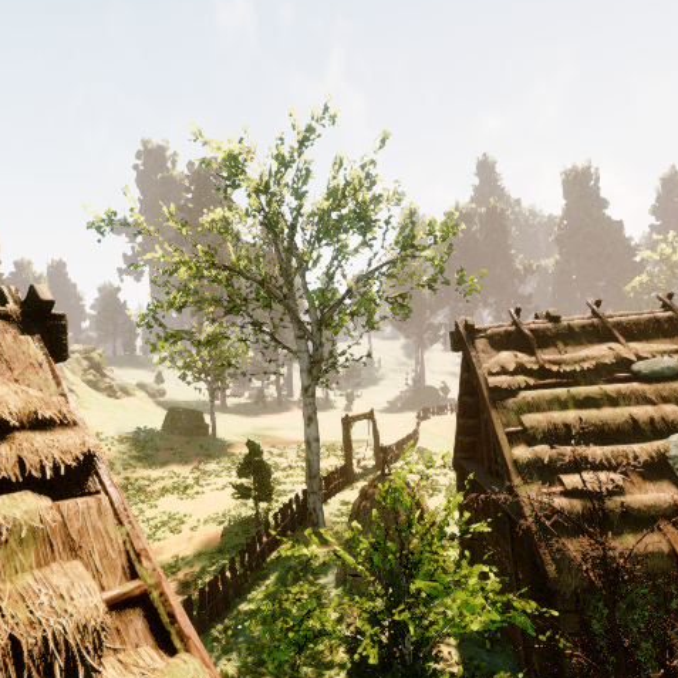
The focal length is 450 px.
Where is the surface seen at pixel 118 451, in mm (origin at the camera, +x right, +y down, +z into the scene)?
(-16309, 8330, 32316)

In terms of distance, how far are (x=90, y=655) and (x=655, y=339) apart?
12873 mm

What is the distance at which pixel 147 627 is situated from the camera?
3.13 metres

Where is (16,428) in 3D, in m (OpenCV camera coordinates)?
(-2.73, 0.76, 3.64)

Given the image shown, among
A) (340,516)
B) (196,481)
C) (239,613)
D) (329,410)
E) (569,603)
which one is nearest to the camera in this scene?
(569,603)

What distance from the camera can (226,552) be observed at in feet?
56.7

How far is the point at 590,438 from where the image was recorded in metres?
9.68

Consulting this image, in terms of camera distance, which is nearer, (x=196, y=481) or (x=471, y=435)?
(x=471, y=435)

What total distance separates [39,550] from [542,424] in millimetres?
9312

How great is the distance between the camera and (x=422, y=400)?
245 feet

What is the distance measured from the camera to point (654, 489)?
28.3 ft

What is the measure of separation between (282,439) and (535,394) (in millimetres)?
35974

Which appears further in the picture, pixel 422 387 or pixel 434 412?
pixel 422 387

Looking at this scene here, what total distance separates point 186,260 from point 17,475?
12.3 meters

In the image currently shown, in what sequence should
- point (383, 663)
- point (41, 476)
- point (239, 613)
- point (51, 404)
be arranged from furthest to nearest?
point (239, 613), point (383, 663), point (51, 404), point (41, 476)

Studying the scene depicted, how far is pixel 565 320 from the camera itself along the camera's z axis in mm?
12239

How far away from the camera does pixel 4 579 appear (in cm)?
270

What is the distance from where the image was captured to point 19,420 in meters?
3.64

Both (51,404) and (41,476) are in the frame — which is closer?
(41,476)

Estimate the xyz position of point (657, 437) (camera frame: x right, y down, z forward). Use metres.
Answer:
(6.31, 1.98, 9.55)

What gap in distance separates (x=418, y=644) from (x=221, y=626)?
7.77m

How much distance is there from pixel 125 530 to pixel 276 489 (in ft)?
71.4

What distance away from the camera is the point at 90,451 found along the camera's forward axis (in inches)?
156
